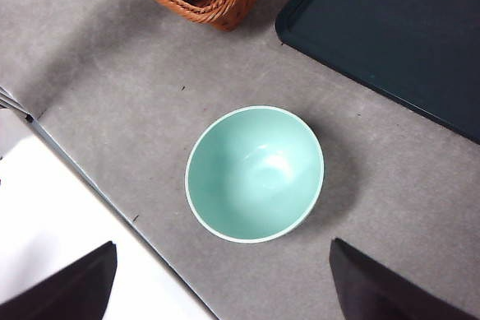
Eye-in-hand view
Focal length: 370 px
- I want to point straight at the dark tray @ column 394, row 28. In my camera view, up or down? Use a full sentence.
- Seen from the hand camera, aiming at the dark tray calls for a shift up.
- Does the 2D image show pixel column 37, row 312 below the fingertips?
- Yes.
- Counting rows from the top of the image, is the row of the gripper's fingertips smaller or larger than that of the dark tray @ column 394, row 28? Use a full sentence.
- The row number is larger for the gripper's fingertips.
